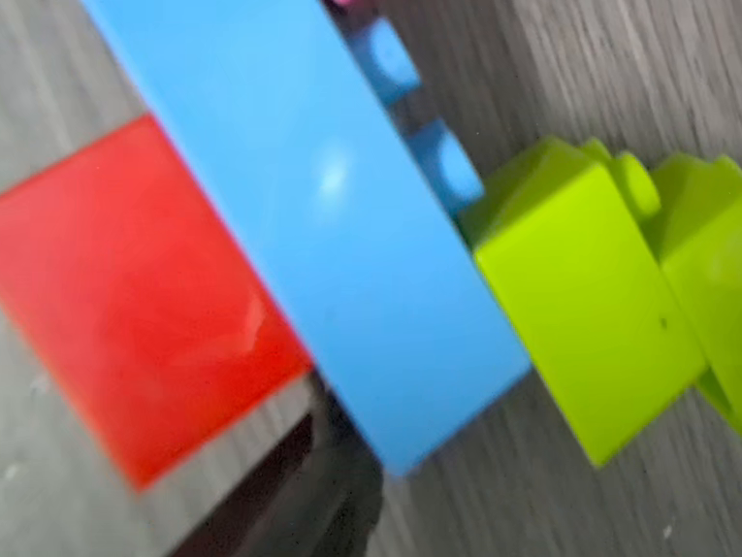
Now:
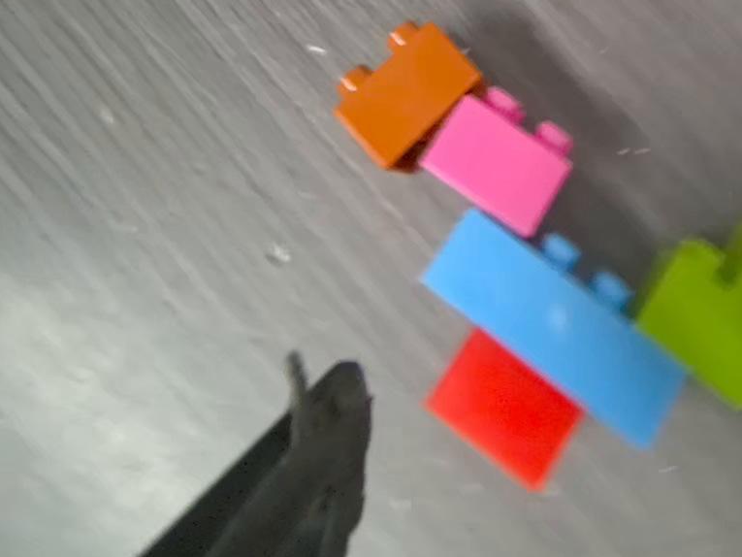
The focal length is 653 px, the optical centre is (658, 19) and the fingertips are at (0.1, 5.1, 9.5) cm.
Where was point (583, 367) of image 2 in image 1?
[339, 285]
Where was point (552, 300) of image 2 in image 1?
[336, 137]
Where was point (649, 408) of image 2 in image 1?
[434, 406]
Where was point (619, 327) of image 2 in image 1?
[442, 242]
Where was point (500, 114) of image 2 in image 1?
out of view
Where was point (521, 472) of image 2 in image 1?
[118, 444]
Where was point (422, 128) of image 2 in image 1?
out of view
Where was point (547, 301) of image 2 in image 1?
[325, 135]
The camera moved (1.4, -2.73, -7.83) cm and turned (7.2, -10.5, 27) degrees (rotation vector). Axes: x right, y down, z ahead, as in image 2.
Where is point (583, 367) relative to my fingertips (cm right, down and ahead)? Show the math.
Same point in image 1: (339, 285)
Lens distortion: small, but non-square pixels can throw off triangulation
Estimated depth ≈ 14.6 cm
Right of the camera ≈ -1.7 cm
Down from the camera ≈ 7.3 cm
From the fingertips = (right, down, depth) − fingertips = (-1.7, 7.3, 14.6) − (0.1, 5.1, 9.5) = (-1.8, 2.2, 5.1) cm
Would the fingertips close on that exact spot? no
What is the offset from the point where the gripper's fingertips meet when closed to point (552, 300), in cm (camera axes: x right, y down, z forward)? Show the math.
Same point in image 1: (336, 137)
Lens distortion: small, but non-square pixels can throw off triangulation
Estimated depth ≈ 14.9 cm
Right of the camera ≈ -2.4 cm
Down from the camera ≈ 6.0 cm
From the fingertips = (right, down, depth) − fingertips = (-2.4, 6.0, 14.9) − (0.1, 5.1, 9.5) = (-2.5, 0.9, 5.4) cm
Would the fingertips close on that exact spot? no
